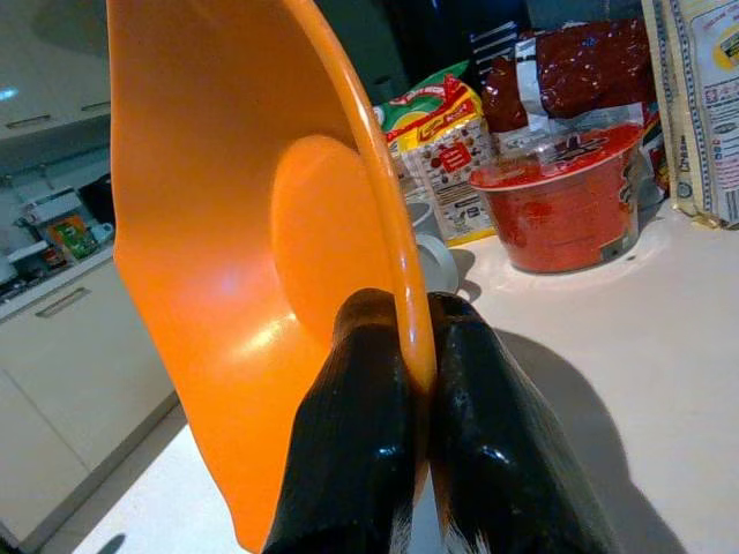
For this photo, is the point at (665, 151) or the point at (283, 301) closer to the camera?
point at (283, 301)

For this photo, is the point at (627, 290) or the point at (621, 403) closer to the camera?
point at (621, 403)

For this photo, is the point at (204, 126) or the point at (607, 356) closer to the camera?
point at (204, 126)

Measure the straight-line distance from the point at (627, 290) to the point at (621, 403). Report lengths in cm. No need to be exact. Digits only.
11

